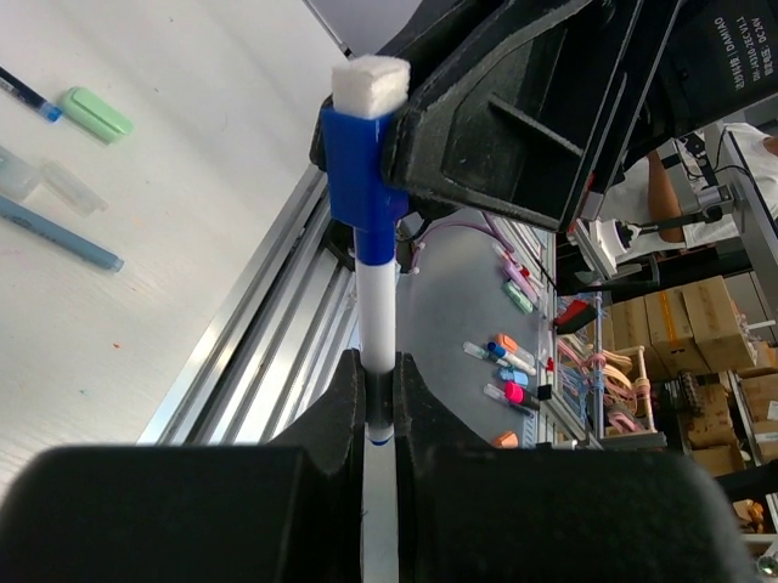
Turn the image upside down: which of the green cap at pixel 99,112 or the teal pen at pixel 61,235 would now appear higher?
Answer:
the teal pen
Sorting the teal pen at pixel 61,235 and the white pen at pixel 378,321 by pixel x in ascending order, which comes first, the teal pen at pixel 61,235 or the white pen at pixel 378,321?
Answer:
the teal pen
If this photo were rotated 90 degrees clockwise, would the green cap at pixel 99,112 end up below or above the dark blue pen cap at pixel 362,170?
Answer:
above
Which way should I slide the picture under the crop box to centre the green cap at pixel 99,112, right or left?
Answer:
right
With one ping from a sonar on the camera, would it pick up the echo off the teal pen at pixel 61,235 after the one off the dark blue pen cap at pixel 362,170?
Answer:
yes
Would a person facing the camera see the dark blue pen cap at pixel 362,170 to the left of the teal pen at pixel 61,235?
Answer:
yes
